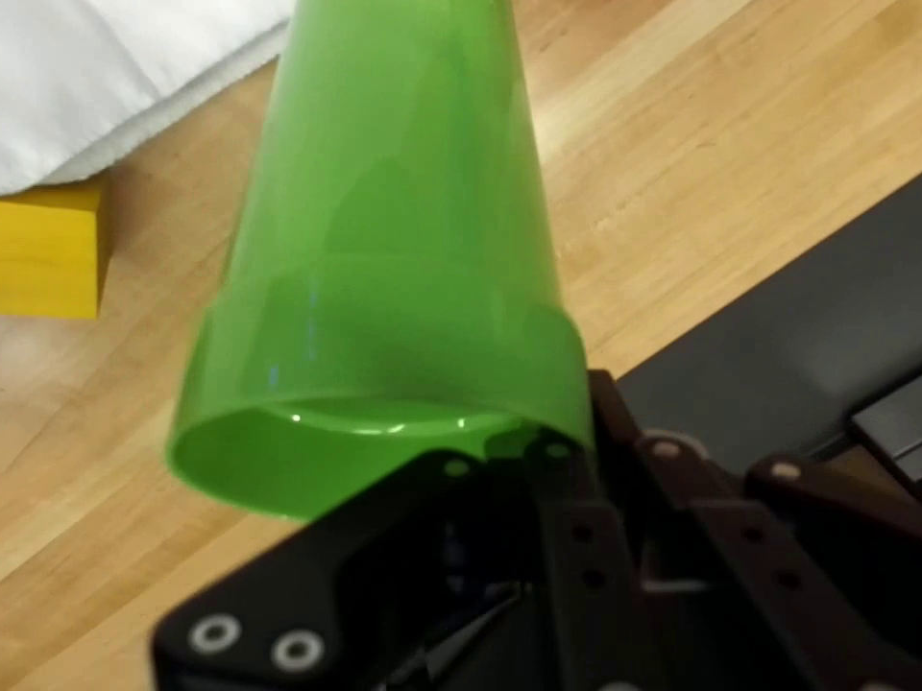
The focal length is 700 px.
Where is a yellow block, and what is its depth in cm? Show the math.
Location: (25, 253)
Endpoints: (23, 192), (34, 316)
Size in pixels = √((34 - 23)² + (316 - 192)²) = 124 px
Actual size ≈ 5.1 cm
Depth = focal length · actual size / size in pixels = 700 · 5.1 / 124 = 28.8 cm
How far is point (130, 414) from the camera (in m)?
0.40
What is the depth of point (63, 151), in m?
0.27
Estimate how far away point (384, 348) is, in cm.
11.3
